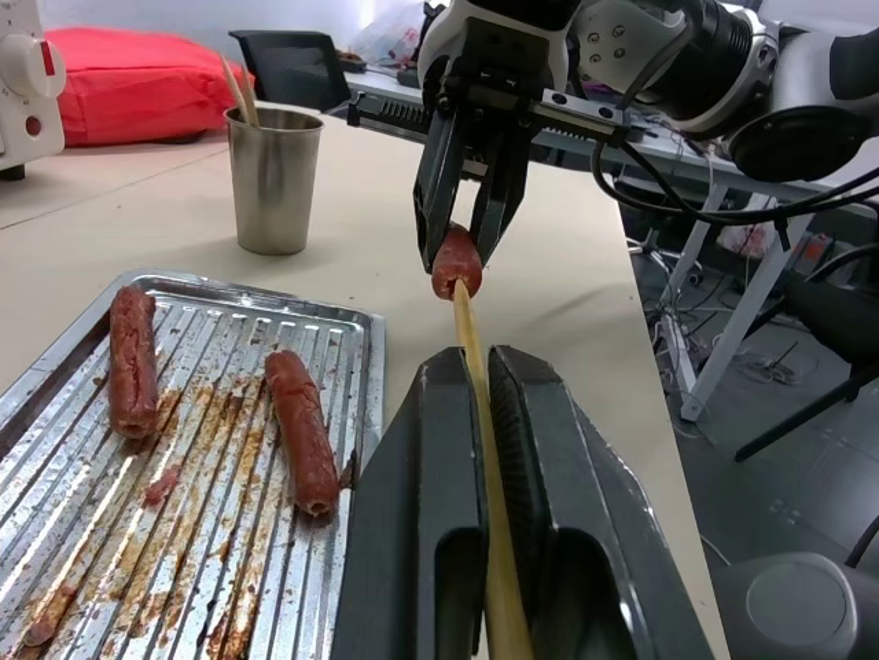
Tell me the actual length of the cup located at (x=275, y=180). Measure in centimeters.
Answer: 10.4 cm
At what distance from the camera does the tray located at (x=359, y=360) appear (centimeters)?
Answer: 28.0 cm
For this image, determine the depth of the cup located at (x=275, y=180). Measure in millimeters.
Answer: 359 mm
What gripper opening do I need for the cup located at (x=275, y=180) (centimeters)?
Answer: 5.3 cm
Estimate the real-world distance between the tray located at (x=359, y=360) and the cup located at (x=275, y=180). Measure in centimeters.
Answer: 15.6 cm
